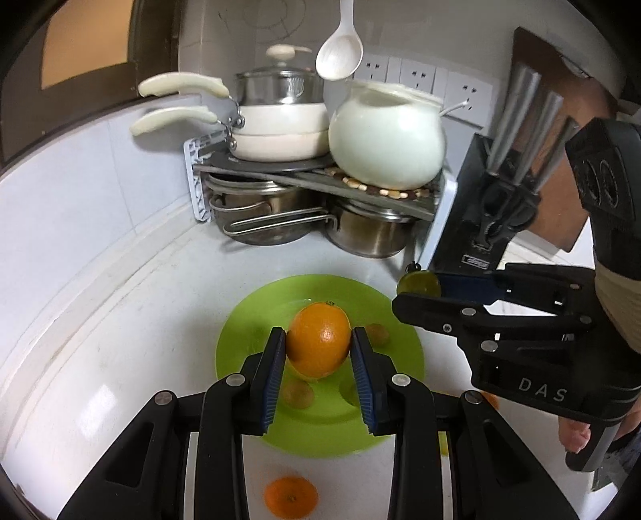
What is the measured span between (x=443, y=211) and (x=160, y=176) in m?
0.420

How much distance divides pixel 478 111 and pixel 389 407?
47.5cm

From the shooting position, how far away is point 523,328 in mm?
71

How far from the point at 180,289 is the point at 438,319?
32.6 centimetres

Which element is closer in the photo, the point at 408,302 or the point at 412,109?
the point at 408,302

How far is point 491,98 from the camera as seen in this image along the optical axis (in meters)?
0.267

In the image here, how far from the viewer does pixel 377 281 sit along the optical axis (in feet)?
1.162

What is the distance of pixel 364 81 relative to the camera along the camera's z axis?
204 mm

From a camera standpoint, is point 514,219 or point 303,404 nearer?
point 303,404

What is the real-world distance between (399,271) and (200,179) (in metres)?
0.367

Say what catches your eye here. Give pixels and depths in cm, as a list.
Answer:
- green plate (248, 340): 25.3 cm

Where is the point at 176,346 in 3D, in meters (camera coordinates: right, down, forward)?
(-0.167, 0.089, 0.246)

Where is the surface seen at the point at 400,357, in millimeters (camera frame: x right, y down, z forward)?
(90, 94, 248)

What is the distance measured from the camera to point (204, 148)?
1.153 ft

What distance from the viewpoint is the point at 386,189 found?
286 millimetres

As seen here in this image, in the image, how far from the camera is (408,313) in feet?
0.423

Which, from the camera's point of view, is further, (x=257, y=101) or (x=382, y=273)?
(x=382, y=273)

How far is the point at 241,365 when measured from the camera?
0.229 meters
